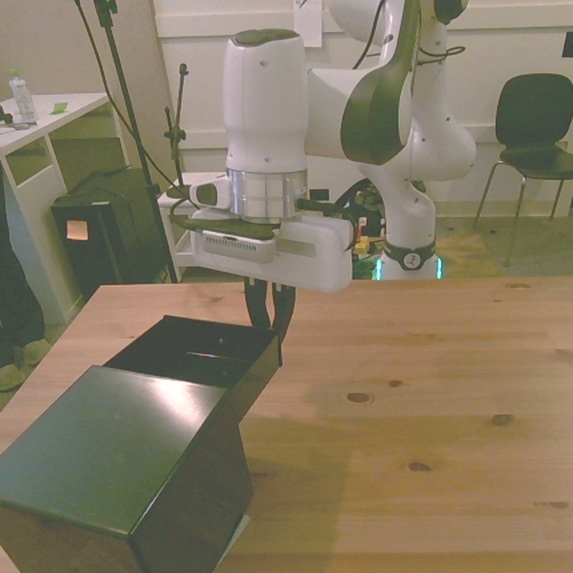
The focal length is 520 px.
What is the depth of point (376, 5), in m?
0.631
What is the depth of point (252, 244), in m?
0.582
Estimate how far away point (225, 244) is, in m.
0.598
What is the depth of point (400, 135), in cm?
55.1
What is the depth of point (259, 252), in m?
0.582
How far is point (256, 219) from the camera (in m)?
0.551
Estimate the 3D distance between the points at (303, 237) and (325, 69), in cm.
18.8
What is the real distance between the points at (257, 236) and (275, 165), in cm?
8.9
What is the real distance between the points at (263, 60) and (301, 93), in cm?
4.8
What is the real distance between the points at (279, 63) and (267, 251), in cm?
18.7
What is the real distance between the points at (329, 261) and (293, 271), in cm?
4.7
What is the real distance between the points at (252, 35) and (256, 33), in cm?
0.4
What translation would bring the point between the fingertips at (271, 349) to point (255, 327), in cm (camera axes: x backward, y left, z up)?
1.6, 1.7, 2.8
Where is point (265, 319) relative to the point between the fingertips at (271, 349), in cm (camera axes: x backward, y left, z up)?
0.5, 0.6, 3.8
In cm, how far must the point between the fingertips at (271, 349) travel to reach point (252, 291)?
8.1
